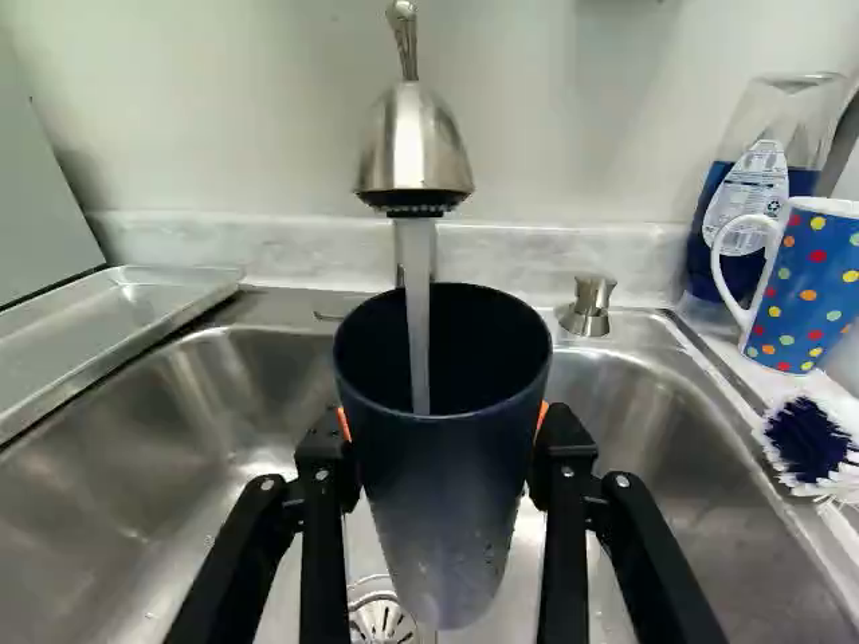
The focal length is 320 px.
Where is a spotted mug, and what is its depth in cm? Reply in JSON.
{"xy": [803, 309], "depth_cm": 26.1}
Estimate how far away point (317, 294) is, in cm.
44.1
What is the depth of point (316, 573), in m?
0.091
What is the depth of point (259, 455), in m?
0.427
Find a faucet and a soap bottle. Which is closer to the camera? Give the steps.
Faucet: pixel (585, 315), depth ≈ 35.2 cm
Soap bottle: pixel (773, 148), depth ≈ 28.0 cm
Depths: 28.0 < 35.2
Answer: soap bottle
